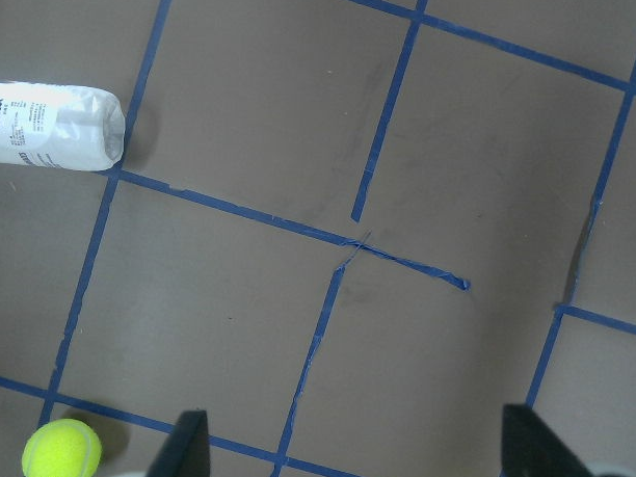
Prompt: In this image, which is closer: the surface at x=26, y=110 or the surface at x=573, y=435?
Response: The surface at x=26, y=110.

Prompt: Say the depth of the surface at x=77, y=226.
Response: Around 481 mm.

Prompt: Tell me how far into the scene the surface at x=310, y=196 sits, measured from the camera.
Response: Around 490 mm.

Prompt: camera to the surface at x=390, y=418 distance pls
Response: Around 506 mm.

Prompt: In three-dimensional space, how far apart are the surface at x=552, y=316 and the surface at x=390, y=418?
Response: Around 202 mm.

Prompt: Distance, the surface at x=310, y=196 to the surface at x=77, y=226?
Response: Around 235 mm.

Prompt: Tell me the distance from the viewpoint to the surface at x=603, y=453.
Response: Around 518 mm.

